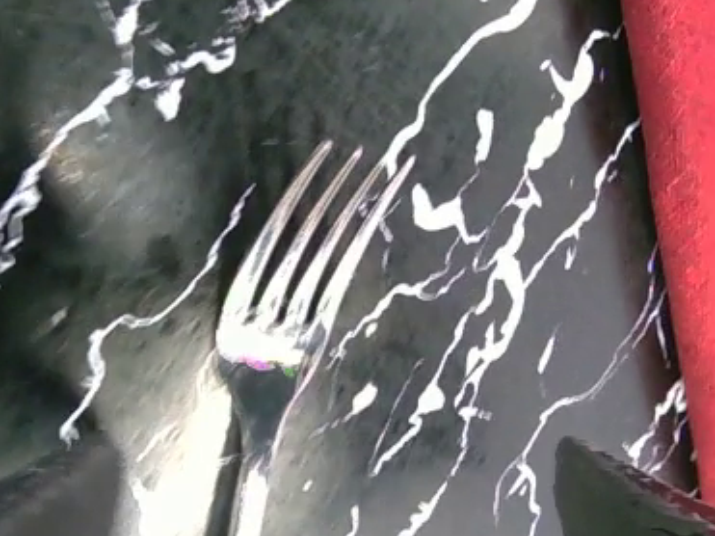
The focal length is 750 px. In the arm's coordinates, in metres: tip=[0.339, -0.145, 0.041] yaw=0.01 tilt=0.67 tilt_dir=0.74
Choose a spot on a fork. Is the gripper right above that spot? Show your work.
Fork: at (276, 319)
Where the gripper would land: (275, 395)
Offset right in the picture ≈ 0.001 m
Offset up in the picture ≈ 0.019 m
Picture right, in the arm's axes = (cos(yaw), sin(yaw)) = (cos(0.01), sin(0.01)) = (1.000, 0.010)
Picture up, in the arm's axes = (-sin(yaw), cos(yaw)) = (-0.010, 1.000)
Move = offset right · picture right + offset up · picture up = 0.001 · (1.000, 0.010) + 0.019 · (-0.010, 1.000) = (0.001, 0.019) m
Target = tip + move = (0.339, -0.145) + (0.001, 0.019) = (0.340, -0.126) m
Distance to move = √(0.001² + 0.019²) = 0.019 m
Lined up (within 0.02 m)? 0.019 < 0.02, so yes
